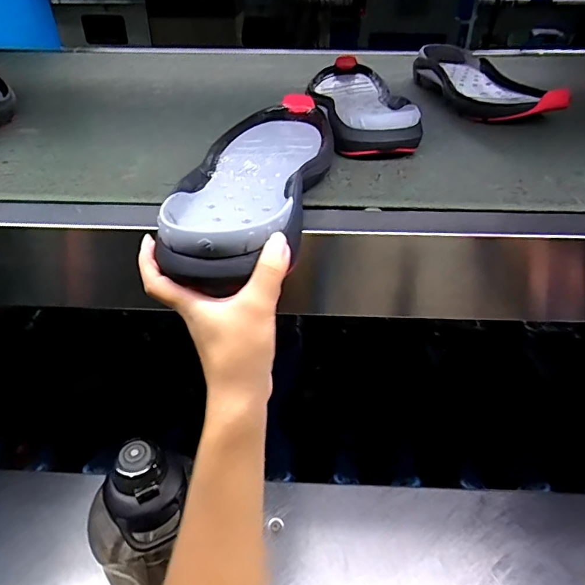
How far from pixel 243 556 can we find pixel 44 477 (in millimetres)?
519

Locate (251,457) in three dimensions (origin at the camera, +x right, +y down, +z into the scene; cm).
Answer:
(-2.5, 10.1, 29.0)

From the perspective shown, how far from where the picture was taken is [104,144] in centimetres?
57.4

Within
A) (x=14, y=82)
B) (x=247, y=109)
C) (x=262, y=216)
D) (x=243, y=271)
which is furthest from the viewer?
(x=14, y=82)

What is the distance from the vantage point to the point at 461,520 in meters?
0.63

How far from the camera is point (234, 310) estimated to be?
293 mm

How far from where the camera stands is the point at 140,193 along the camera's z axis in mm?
457

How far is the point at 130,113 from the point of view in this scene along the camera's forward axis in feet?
2.20

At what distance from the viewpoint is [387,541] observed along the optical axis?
60.2cm

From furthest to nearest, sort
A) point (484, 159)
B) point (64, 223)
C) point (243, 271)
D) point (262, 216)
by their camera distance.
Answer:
point (484, 159)
point (64, 223)
point (262, 216)
point (243, 271)

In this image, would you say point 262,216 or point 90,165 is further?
point 90,165

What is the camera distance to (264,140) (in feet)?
1.66

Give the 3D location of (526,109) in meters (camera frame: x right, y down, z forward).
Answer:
(0.281, -0.221, 0.557)

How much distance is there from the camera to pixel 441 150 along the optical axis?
0.56 meters

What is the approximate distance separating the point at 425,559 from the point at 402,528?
0.04m

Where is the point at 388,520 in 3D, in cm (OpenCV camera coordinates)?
(12.5, 29.5, 61.9)

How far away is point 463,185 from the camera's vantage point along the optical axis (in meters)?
0.47

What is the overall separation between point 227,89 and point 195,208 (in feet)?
1.50

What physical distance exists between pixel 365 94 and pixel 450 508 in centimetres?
58.2

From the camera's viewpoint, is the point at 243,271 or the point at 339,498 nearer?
the point at 243,271

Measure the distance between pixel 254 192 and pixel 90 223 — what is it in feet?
0.48

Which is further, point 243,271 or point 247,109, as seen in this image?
point 247,109

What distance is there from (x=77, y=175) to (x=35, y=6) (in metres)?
0.84
